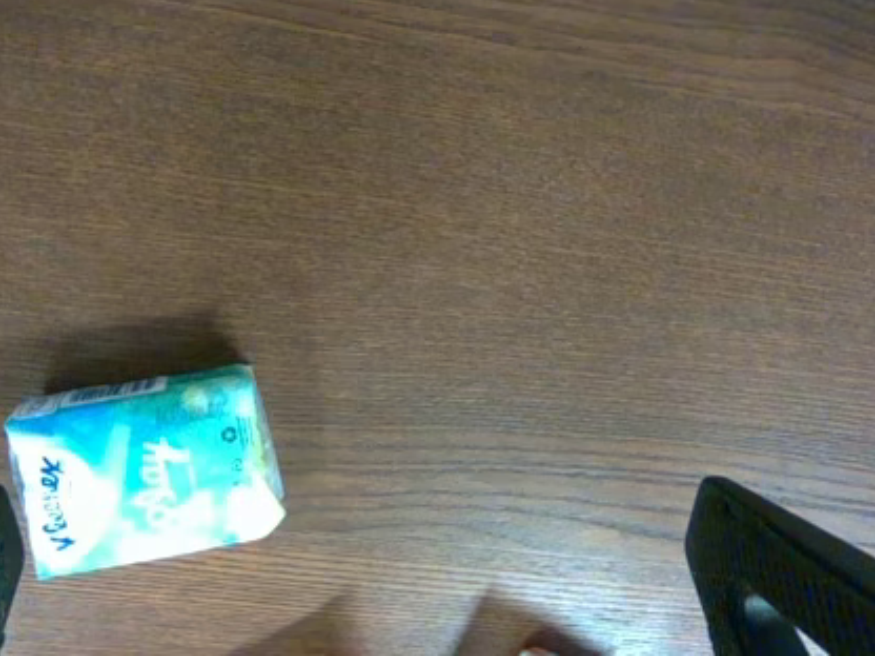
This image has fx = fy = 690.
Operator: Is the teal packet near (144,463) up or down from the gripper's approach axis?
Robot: down
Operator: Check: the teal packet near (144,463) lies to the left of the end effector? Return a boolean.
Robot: true
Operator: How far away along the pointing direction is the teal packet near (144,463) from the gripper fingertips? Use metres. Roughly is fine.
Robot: 0.09 metres
